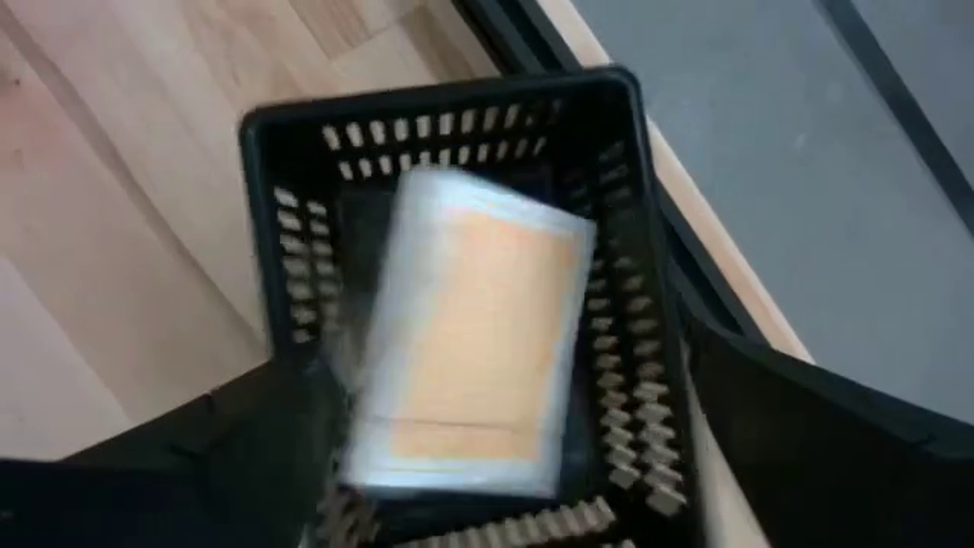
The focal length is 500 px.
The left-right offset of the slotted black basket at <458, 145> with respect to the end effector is 1.9 cm to the left.
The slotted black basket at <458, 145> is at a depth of 15.9 cm.
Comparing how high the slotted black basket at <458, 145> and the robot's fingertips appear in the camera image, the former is higher.
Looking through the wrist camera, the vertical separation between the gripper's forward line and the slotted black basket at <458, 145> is 3.7 cm up.
